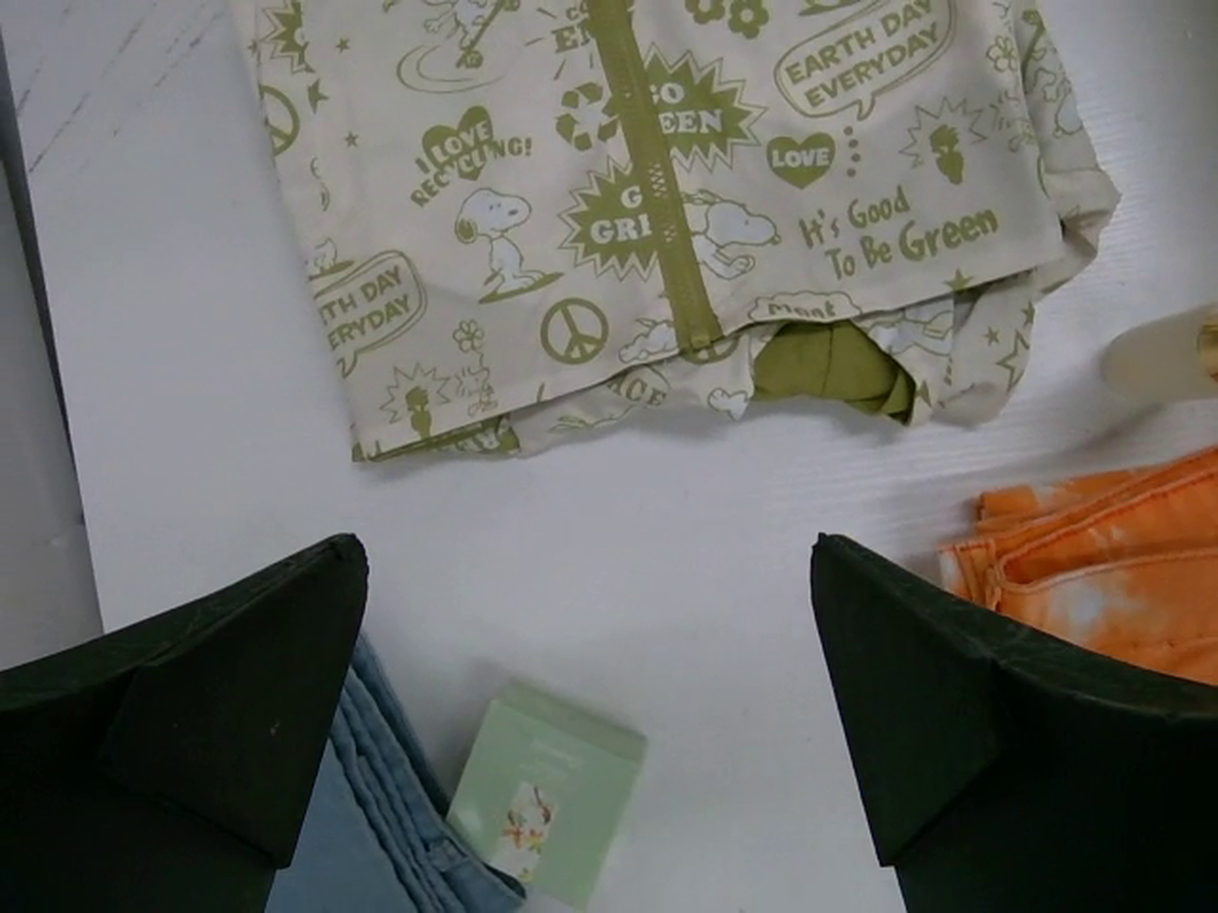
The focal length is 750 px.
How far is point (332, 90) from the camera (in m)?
0.339
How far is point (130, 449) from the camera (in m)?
0.414
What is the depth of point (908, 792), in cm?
10.3
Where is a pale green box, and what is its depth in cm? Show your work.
Location: (547, 780)
Edges: (511, 874), (576, 710)
Apparent span = √((576 − 511)² + (874 − 710)²) = 176 px
True span ≈ 8.1 cm
Distance = focal length × true span ÷ apparent span = 750 × 8.1 ÷ 176 = 34.5 cm
